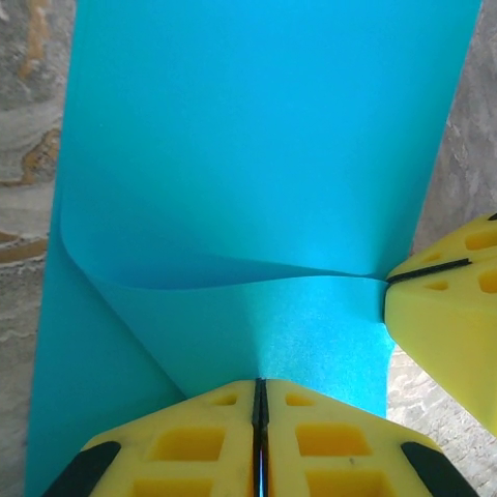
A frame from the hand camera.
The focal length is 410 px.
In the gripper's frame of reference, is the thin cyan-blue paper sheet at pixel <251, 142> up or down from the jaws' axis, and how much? up 5.6 cm
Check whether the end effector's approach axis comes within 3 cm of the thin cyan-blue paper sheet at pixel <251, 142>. nope
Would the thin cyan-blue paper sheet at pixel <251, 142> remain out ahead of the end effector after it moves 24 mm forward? nope
